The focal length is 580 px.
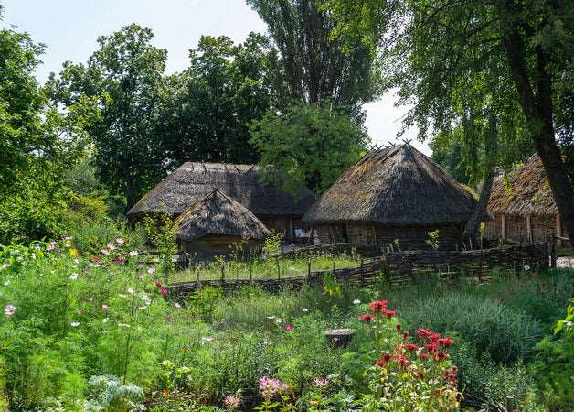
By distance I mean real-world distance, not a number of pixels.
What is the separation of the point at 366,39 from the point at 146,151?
24937mm

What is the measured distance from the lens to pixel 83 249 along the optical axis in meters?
17.8

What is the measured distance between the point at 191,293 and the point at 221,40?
1193 inches

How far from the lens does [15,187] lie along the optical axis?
1414cm

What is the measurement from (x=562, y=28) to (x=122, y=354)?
994cm

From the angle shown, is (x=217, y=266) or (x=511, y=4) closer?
(x=511, y=4)

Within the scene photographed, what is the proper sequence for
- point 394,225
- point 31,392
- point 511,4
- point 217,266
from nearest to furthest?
point 31,392 < point 511,4 < point 217,266 < point 394,225

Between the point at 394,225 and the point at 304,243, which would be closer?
the point at 394,225

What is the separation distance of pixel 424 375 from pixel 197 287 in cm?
725

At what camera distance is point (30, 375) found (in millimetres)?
4410

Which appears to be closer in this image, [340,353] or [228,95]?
[340,353]

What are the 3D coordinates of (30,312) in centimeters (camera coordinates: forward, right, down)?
(530, -235, 98)

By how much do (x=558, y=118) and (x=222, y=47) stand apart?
27674mm

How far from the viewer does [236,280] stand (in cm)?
1161

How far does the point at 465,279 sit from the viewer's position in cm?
1129

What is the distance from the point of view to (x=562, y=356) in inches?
224

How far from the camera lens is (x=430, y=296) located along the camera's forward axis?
31.0ft

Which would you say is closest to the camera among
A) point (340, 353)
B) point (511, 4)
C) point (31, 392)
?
point (31, 392)

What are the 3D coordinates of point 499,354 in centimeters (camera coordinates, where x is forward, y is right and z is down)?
(642, 236, 165)

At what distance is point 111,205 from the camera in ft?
154

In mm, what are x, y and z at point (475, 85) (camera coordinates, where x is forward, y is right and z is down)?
(14922, 4869, -3101)

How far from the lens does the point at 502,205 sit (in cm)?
2464

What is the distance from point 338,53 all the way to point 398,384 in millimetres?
31345
